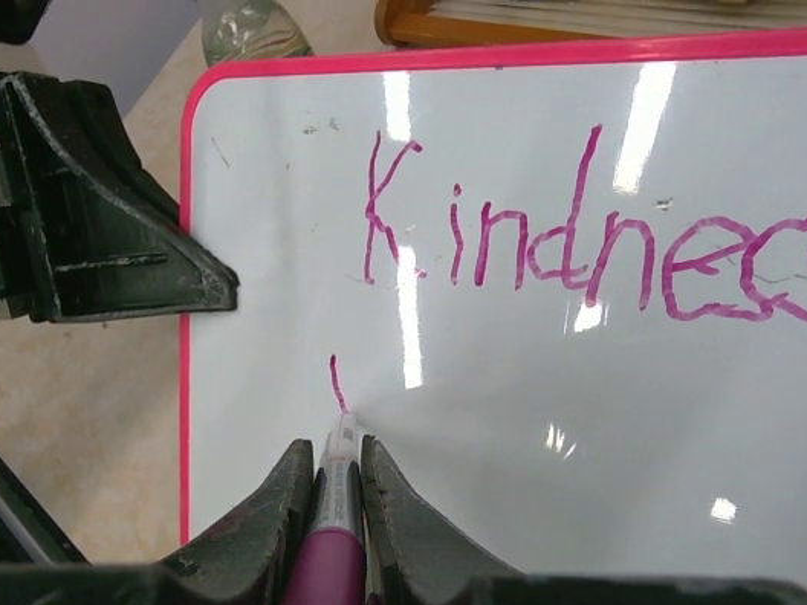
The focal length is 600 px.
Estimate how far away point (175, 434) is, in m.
0.428
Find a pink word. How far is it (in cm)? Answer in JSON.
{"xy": [586, 275], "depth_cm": 17.0}
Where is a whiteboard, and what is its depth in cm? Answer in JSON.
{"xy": [589, 350], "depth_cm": 17.3}
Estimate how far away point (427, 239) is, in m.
0.196
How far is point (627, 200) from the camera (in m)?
0.161
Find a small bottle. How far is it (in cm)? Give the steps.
Position in the image: (242, 29)
Opposite edges: (203, 33), (295, 23)
Apparent size = sqrt((295 - 203)^2 + (33 - 23)^2) = 93 px
Actual size: about 5.8 cm
Depth = focal length * actual size / apparent size = 600 * 5.8 / 93 = 37.4 cm
